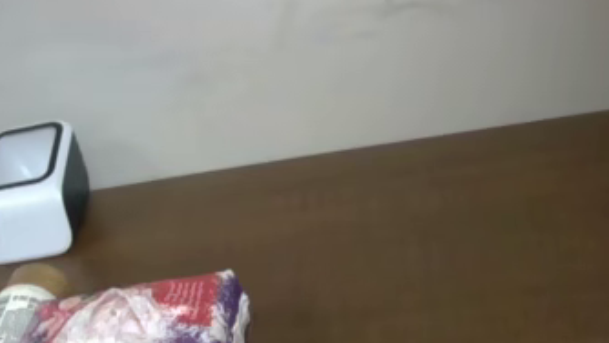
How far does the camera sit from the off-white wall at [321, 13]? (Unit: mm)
574 mm
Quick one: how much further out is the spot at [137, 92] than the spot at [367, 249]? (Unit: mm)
145 mm
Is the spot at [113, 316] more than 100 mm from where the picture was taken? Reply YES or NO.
YES
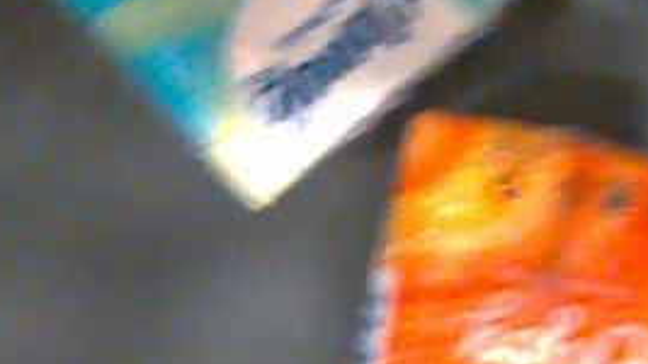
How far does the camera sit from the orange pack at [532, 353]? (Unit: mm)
121 mm
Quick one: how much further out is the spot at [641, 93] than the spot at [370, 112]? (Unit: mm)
21 mm
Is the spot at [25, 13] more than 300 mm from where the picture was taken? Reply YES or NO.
NO
